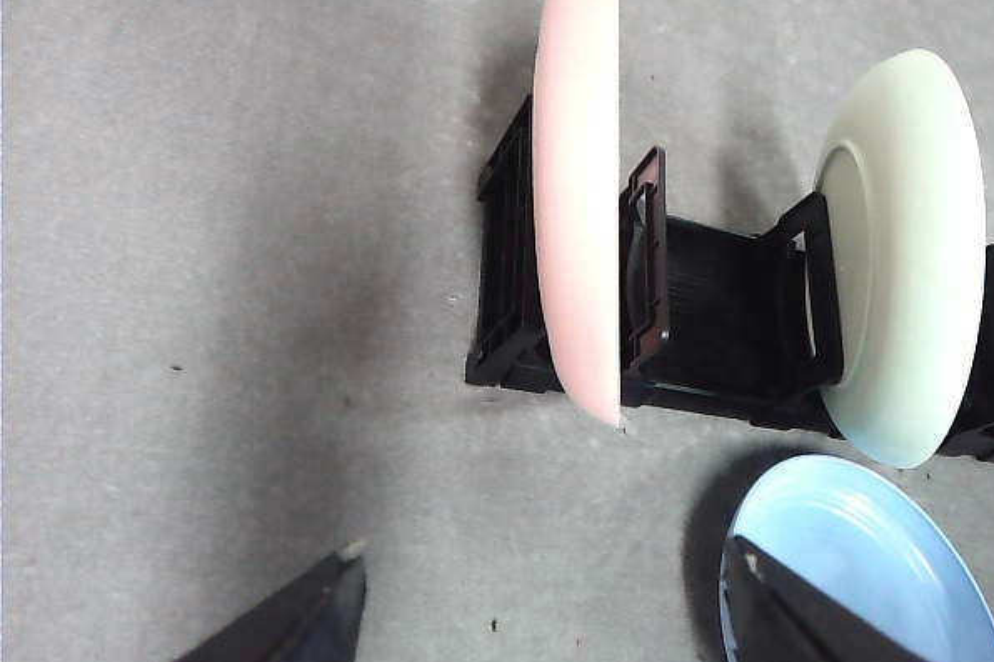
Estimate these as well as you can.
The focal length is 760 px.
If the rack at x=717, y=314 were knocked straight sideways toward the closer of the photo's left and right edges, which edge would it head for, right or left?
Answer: right
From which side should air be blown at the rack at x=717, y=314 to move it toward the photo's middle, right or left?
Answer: right
